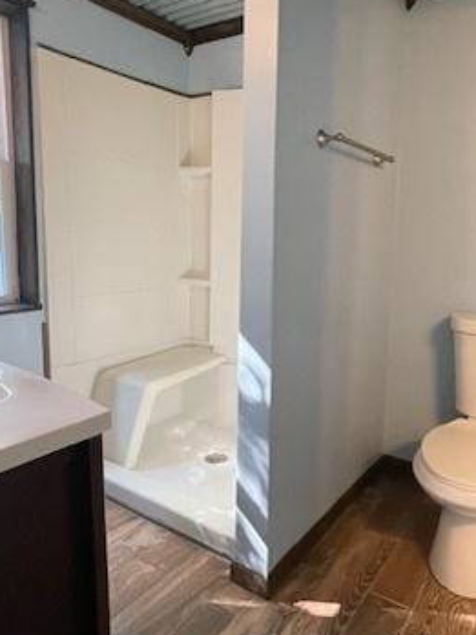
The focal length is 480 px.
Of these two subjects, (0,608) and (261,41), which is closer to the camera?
(0,608)

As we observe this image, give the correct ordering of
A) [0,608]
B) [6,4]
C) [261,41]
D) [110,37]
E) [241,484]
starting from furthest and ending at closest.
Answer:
1. [110,37]
2. [6,4]
3. [241,484]
4. [261,41]
5. [0,608]

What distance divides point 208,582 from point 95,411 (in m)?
1.02

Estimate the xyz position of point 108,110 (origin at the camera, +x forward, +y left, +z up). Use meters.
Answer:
(2.50, 0.63, 1.04)

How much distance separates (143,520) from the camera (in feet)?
6.85

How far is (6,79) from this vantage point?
7.17 feet

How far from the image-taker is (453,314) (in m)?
1.96

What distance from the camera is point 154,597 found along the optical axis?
64.7 inches

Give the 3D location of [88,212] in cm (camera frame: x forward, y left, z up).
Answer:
(250, 73, 53)

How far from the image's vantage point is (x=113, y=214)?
2611mm

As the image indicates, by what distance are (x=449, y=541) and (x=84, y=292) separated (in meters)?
1.97

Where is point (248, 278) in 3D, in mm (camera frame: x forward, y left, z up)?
(1489, -42, 123)

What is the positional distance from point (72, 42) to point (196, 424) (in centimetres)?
201

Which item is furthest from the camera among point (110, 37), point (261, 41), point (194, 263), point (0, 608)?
point (194, 263)

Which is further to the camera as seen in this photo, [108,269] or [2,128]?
[108,269]

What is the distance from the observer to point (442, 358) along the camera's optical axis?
2158 millimetres

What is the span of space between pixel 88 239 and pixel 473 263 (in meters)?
1.86

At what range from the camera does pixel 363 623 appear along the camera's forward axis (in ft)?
4.85

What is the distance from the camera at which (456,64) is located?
1969 mm

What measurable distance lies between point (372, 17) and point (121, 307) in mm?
1839

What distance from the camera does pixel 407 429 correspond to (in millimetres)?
2312

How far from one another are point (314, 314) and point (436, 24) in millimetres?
1443
